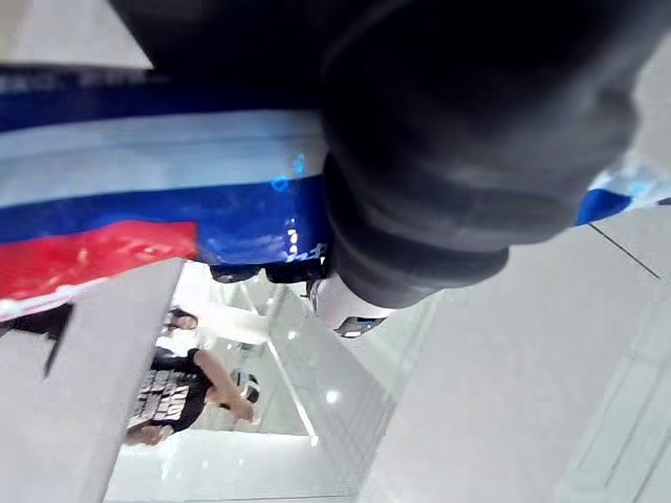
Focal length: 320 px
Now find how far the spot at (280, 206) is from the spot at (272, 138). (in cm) 1.7 cm
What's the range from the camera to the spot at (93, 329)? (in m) 0.473 m
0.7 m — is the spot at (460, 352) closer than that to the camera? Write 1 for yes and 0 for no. 0
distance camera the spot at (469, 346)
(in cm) 89.6 cm
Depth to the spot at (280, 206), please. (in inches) 3.2 in
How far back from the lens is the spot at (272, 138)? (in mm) 69 mm
